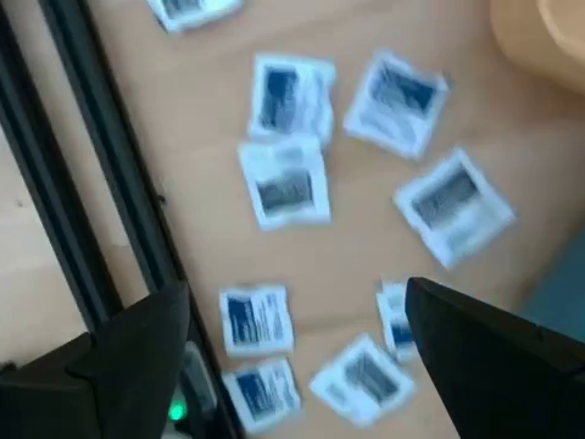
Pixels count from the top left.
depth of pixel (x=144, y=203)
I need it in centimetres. 23.2 centimeters
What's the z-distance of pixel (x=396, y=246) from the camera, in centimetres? 24.8 centimeters
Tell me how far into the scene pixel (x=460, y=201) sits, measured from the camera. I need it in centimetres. 23.8 centimeters
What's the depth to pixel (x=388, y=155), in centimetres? 23.5 centimeters
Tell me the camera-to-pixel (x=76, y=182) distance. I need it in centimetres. 25.1 centimeters
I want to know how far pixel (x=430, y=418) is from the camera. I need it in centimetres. 27.4 centimeters
